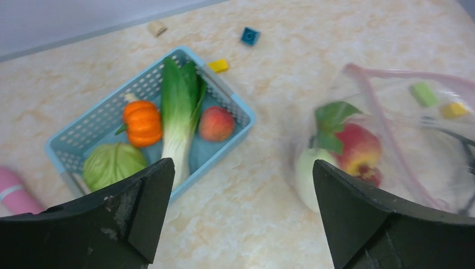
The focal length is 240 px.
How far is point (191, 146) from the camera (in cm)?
47.0
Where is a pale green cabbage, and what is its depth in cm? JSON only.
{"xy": [116, 159], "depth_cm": 38.5}
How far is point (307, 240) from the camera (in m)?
0.424
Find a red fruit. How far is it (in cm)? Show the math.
Pixel: (217, 121)
Opposite edges: (200, 120), (234, 128)
Span in pixels = √((234 - 200)² + (128 - 120)²) = 35 px
Physical span ≈ 6.2 cm
Depth = focal length × physical span / span in pixels = 240 × 6.2 / 35 = 42.5 cm
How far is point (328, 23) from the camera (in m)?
0.572
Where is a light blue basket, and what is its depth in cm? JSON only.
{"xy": [89, 131], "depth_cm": 44.0}
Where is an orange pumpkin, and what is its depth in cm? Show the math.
Pixel: (142, 117)
Opposite edges: (137, 100), (149, 145)
Span in pixels = √((149 - 137)² + (145 - 100)²) = 47 px
Physical span ≈ 7.8 cm
Depth = focal length × physical span / span in pixels = 240 × 7.8 / 47 = 39.8 cm
